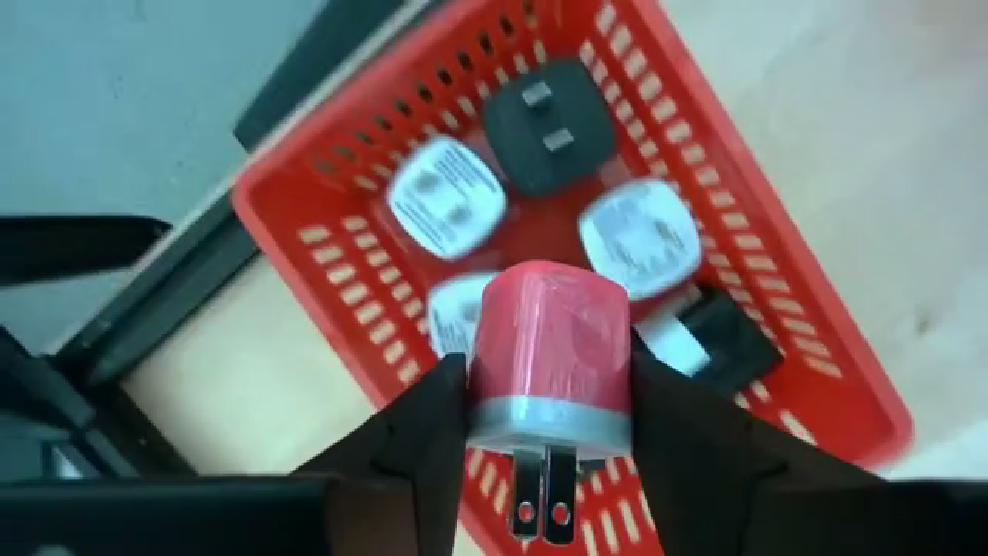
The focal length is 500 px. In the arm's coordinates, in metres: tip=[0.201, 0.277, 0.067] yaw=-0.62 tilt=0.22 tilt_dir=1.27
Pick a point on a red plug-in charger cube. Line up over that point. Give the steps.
Red plug-in charger cube: pixel (550, 346)
Going straight down, the gripper lands at: (544, 370)
Offset right in the image ≈ 0.000 m
Offset up in the image ≈ 0.011 m
Image right, in the arm's axes = (cos(yaw), sin(yaw)) = (cos(-0.62), sin(-0.62)) = (0.814, -0.581)
Image up, in the arm's axes = (-sin(yaw), cos(yaw)) = (0.581, 0.814)
Move = offset right × image right + offset up × image up = 0.000 × (0.814, -0.581) + 0.011 × (0.581, 0.814) = (0.006, 0.009) m
Goal = tip + move = (0.201, 0.277) + (0.006, 0.009) = (0.207, 0.286) m
Distance to move = √(0.006² + 0.009²) = 0.011 m
Lined up before moving (within 0.02 m)? 0.011 < 0.02, so yes
